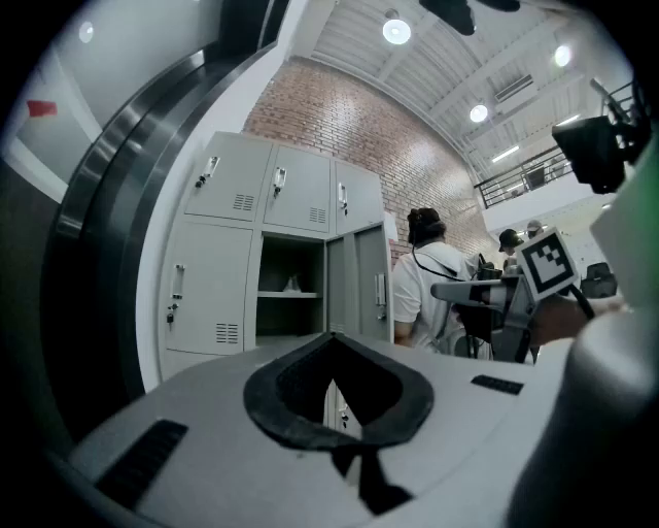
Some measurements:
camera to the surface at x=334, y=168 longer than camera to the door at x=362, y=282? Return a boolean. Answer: true
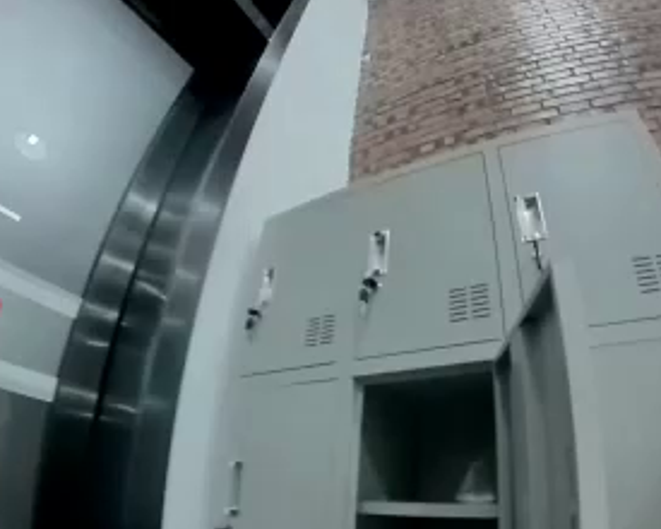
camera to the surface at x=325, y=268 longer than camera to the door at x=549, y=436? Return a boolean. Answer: true
